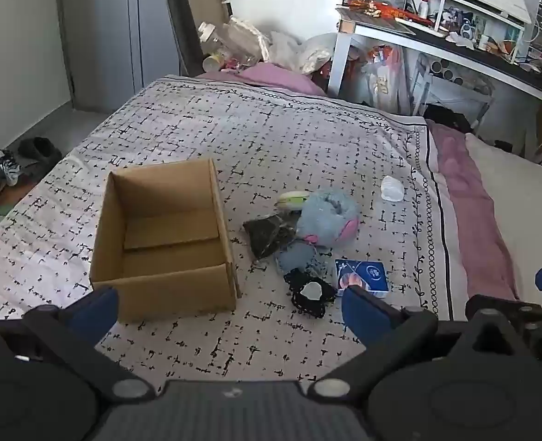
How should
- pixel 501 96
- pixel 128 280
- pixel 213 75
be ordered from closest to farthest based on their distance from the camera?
pixel 128 280
pixel 213 75
pixel 501 96

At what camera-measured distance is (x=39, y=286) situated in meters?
0.396

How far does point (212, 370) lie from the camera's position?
1.155 ft

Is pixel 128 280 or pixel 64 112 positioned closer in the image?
pixel 128 280

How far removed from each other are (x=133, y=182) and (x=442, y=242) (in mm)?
510

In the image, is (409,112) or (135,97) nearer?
(135,97)

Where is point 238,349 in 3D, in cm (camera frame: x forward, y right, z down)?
(37.2, -3.4, 14.6)

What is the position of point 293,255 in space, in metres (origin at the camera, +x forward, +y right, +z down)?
(0.460, 0.030, 0.047)

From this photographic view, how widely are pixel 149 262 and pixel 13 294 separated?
210 millimetres

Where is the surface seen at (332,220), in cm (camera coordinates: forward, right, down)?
(45.9, 8.3, 0.0)

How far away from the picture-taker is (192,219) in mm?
511

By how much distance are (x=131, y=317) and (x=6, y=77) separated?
1477 millimetres

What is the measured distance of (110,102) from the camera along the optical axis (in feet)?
5.251

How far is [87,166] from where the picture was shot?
1.912 feet

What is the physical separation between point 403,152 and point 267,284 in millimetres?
479

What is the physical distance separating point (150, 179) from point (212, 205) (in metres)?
0.104

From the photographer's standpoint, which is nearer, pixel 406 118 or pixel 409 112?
pixel 406 118

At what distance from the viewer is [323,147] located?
683mm

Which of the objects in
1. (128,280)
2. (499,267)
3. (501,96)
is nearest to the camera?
(128,280)

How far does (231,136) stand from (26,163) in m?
1.156

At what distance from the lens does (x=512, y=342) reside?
7.0 cm

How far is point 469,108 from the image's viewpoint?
1.138 meters

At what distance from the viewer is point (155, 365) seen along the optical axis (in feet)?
1.142
